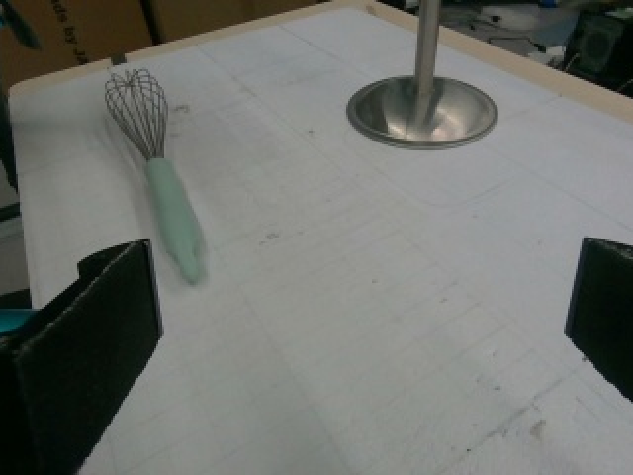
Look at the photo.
Question: If the robot shifts sideways to the camera's right, does it go away from or toward the pale green handle? Return JSON.
Answer: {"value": "away from"}

Question: I want a half-size crop that excludes the whisk. Which half do I discard, left or right? Return JSON.
Answer: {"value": "left"}

Question: Which way should a virtual pan shift the view, left or right, so that the pale green handle drifts toward the centre? Return JSON.
Answer: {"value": "left"}

